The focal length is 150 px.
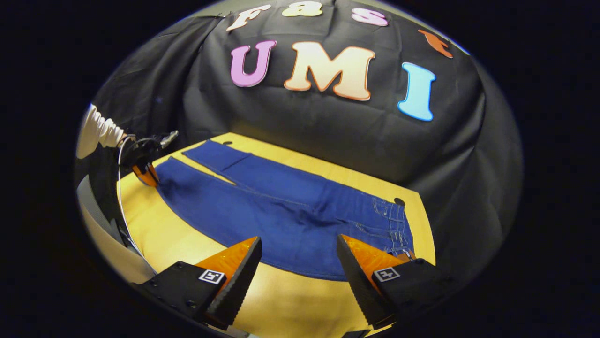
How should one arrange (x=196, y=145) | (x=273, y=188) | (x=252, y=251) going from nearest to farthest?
(x=252, y=251) → (x=273, y=188) → (x=196, y=145)

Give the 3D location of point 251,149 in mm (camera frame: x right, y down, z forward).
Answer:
(-231, -124, 670)

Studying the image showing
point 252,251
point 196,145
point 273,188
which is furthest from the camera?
point 196,145

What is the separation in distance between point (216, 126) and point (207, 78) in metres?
0.378

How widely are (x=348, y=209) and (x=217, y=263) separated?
39.8 cm

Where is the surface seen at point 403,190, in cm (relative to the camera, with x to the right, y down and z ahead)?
(46.1, 9.1, 55.4)

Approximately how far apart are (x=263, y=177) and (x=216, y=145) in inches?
14.81

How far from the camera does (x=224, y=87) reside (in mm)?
609

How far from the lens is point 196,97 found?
2.243 ft

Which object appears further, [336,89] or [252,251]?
[336,89]

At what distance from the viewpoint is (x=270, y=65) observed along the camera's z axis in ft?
1.618

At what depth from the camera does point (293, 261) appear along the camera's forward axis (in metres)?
0.260

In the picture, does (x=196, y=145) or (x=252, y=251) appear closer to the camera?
(x=252, y=251)

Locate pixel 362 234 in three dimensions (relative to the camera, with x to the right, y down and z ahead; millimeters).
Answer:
(158, 180, 331)

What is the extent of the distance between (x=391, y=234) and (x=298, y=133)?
56.9 cm

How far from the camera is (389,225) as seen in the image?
364 millimetres

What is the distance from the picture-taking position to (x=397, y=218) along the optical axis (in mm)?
390

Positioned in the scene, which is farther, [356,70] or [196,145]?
[196,145]

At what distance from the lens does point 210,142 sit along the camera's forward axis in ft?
2.222

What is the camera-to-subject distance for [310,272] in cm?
24.0

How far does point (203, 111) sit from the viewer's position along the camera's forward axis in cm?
72.2

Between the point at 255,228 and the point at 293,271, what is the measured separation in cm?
14.1

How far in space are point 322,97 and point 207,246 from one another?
2.167 ft
